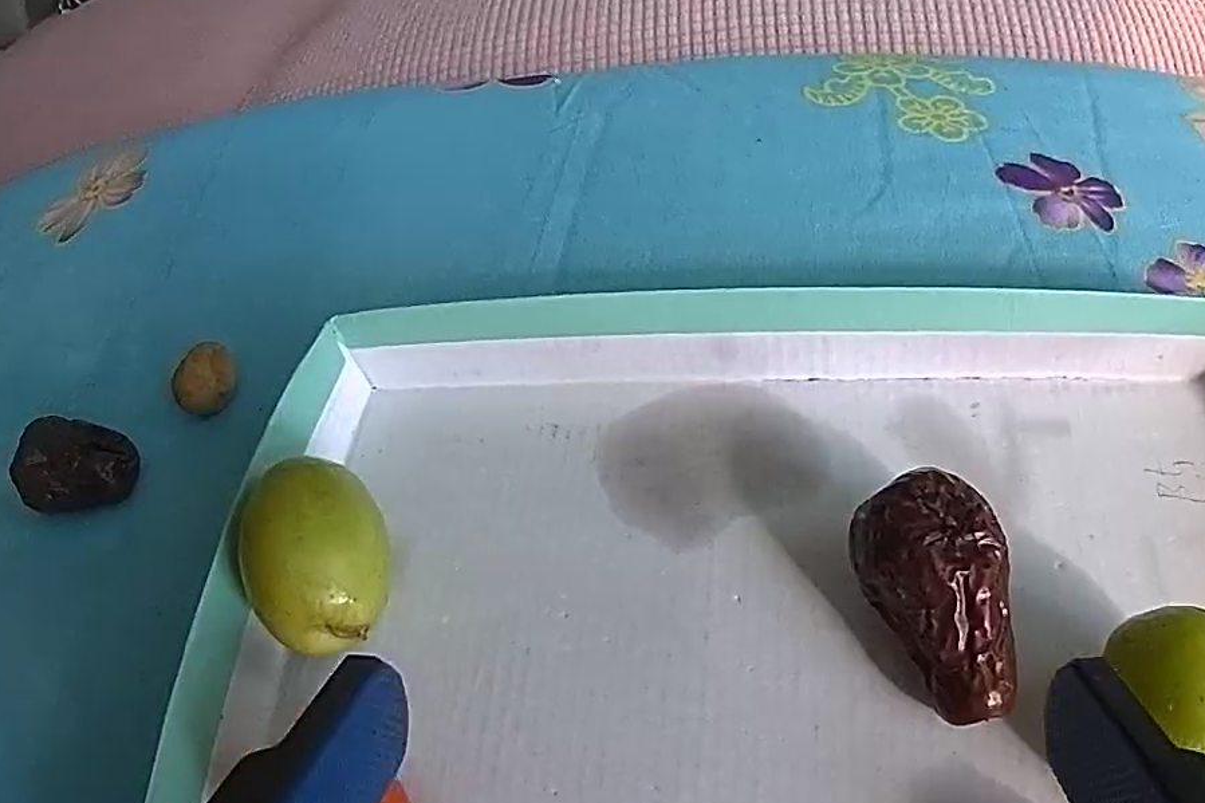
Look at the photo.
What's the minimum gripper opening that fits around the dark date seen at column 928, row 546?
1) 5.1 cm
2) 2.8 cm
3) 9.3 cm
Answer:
2)
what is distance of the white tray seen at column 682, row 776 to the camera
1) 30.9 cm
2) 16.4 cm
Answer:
2)
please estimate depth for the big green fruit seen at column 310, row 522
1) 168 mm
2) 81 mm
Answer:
1)
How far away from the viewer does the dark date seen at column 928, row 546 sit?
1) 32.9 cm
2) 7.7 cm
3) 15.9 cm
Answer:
3)
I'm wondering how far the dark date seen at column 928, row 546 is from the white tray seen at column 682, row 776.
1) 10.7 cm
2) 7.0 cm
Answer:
2)
